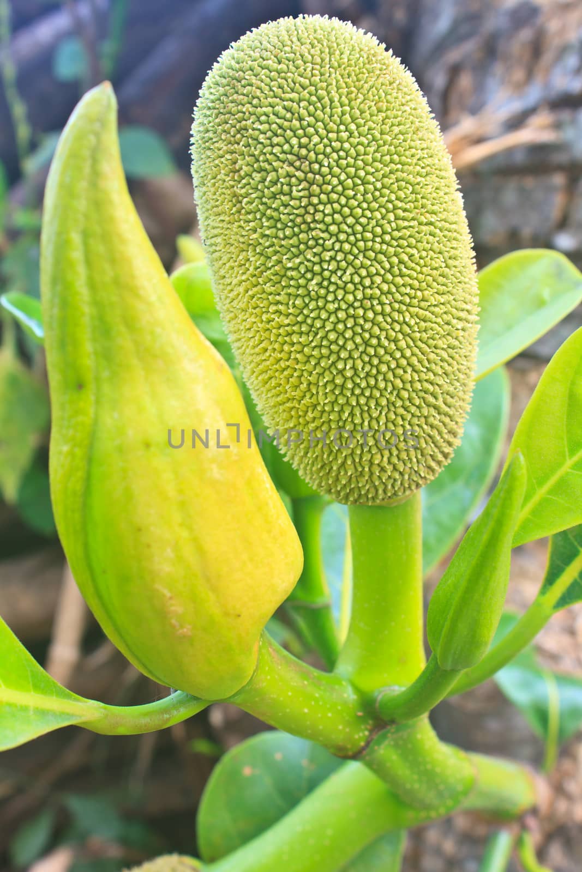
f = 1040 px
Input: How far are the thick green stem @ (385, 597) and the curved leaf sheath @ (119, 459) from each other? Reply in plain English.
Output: Around 0.080 meters.
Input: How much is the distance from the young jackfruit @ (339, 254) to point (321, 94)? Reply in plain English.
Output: 0.029 meters
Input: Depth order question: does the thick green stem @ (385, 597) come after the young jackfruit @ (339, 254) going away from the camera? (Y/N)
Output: Y
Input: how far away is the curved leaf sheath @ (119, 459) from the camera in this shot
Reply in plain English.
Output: The depth is 0.165 meters.
